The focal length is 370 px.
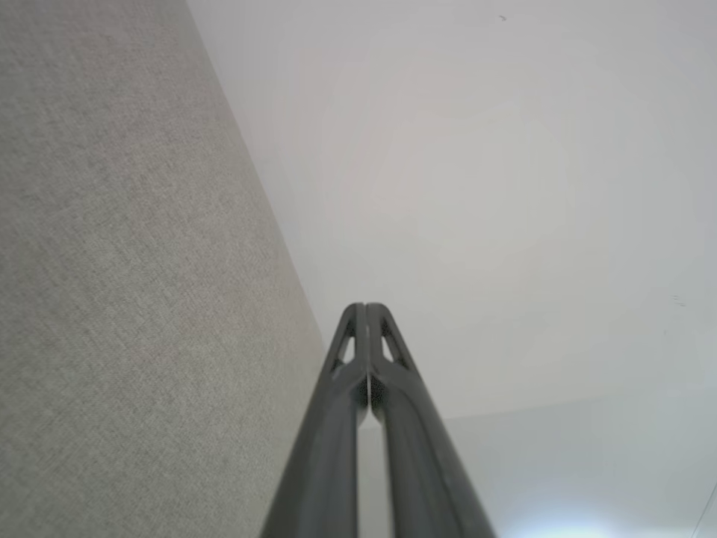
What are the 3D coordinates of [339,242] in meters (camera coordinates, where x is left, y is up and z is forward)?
(0.033, 0.048, 0.646)

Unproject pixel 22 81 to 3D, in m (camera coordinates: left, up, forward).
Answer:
(0.156, 0.087, 0.165)

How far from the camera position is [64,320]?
16.6 centimetres

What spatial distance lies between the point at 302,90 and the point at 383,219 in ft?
0.755

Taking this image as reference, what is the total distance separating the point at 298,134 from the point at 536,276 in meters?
0.468

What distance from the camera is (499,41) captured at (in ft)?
1.501

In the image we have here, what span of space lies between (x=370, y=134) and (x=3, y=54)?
0.437 meters

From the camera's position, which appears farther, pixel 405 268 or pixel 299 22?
pixel 405 268

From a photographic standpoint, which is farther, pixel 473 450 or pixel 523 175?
pixel 473 450

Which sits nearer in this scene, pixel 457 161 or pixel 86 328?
pixel 86 328

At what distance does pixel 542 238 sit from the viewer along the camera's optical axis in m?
0.601

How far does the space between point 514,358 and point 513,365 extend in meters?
0.022

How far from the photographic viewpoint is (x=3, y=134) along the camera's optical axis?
0.153 meters

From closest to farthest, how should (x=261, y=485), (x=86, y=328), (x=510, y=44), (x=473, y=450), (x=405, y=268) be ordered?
(x=86, y=328), (x=261, y=485), (x=510, y=44), (x=405, y=268), (x=473, y=450)

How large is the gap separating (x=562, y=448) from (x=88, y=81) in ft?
3.543

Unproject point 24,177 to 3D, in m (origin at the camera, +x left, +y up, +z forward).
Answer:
(0.146, 0.040, 0.158)

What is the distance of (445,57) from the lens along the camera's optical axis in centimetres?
47.5

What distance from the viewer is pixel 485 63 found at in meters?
0.473

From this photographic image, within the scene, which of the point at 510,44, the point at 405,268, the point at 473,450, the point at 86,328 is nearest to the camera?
the point at 86,328

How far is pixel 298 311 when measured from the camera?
1.433ft

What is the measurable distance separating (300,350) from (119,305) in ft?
0.772

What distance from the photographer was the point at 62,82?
185mm

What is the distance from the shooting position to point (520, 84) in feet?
1.582
